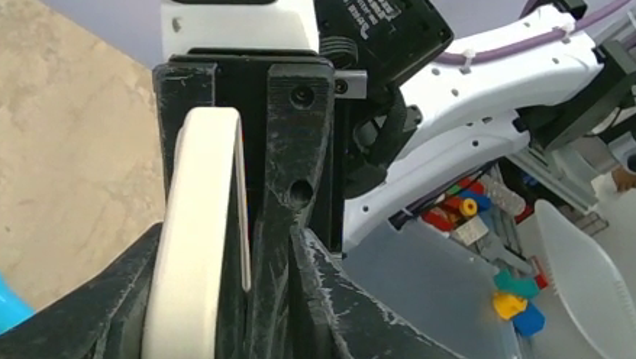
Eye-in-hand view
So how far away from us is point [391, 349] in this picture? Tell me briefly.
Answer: From the lens, point [391, 349] is about 7.9 cm away.
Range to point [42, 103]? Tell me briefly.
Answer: The camera sees point [42, 103] at a depth of 63.1 cm.
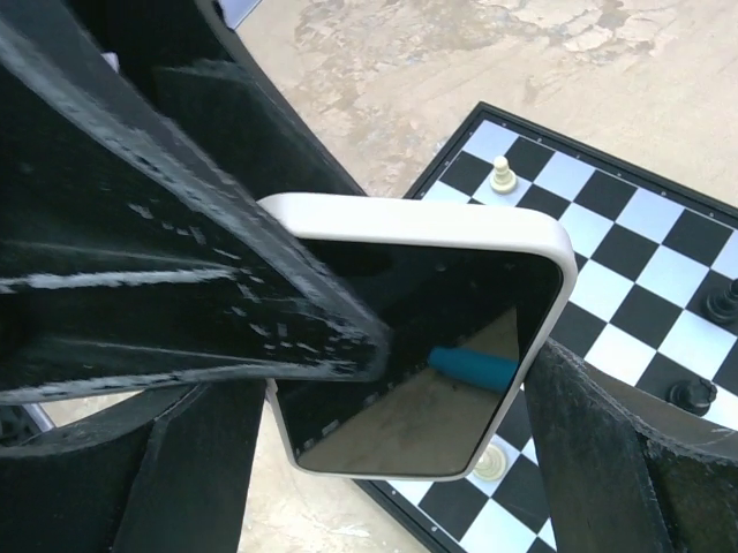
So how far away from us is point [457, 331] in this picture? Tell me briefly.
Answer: From the lens, point [457, 331] is about 12.1 cm away.
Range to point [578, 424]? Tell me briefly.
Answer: The camera sees point [578, 424] at a depth of 9.9 cm.
